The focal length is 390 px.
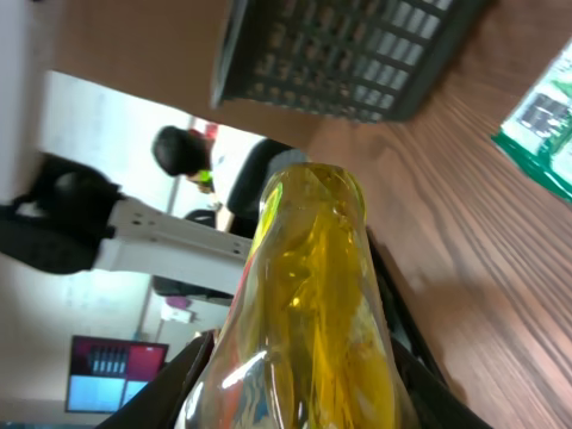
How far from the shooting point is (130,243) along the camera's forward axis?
1.200ft

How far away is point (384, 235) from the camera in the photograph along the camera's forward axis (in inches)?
22.33

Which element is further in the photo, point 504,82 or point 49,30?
point 504,82

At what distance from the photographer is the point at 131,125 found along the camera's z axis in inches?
97.05

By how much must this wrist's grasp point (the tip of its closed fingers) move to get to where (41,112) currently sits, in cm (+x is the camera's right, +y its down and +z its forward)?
(-18.4, -11.0, 19.5)

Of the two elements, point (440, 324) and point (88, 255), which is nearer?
point (88, 255)

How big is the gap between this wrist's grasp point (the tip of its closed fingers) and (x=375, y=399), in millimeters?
33

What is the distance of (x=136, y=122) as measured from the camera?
2.463 metres

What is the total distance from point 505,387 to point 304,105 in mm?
395

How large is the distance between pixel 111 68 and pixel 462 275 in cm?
82.1

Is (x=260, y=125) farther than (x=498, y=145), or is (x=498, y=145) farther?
(x=260, y=125)

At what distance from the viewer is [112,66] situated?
2.788 feet

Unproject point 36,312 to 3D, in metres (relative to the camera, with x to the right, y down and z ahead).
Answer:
(-1.923, 0.759, 3.006)

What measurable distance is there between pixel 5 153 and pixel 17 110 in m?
0.038

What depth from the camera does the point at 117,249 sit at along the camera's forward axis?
14.36 inches

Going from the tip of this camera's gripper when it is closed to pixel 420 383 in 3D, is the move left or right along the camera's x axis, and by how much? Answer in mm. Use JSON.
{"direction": "right", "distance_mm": 22}

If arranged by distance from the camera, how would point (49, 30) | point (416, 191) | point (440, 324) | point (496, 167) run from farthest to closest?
1. point (416, 191)
2. point (440, 324)
3. point (496, 167)
4. point (49, 30)

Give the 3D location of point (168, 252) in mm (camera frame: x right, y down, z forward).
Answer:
(-115, 37, 382)

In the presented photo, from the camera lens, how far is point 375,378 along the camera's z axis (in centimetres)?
6.8

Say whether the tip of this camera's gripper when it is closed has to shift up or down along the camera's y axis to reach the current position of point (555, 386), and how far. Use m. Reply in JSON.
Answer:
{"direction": "down", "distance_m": 0.101}

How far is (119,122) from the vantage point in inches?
95.97

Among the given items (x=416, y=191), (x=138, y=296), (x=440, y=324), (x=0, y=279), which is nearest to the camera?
(x=440, y=324)

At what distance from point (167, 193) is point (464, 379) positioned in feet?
8.639

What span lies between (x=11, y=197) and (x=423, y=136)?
471mm

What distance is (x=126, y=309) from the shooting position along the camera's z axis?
323.9cm

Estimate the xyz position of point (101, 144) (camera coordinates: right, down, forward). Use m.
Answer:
(-1.171, -0.444, 2.480)

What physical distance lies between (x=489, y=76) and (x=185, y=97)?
0.670m
